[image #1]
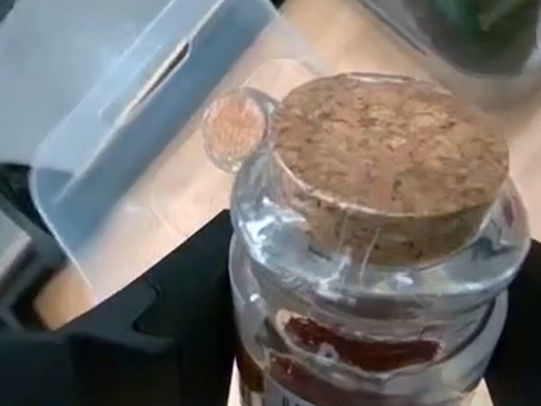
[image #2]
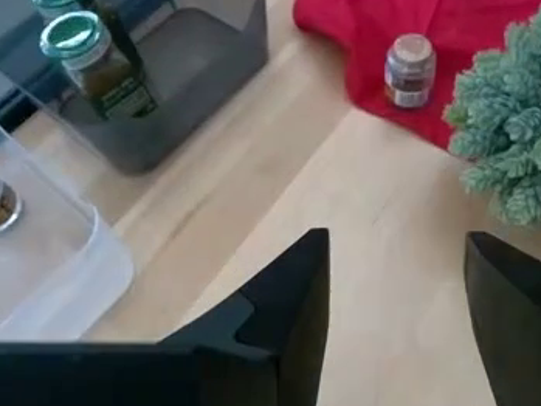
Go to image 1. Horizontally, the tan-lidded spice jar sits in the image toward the right.
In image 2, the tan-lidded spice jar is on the right.
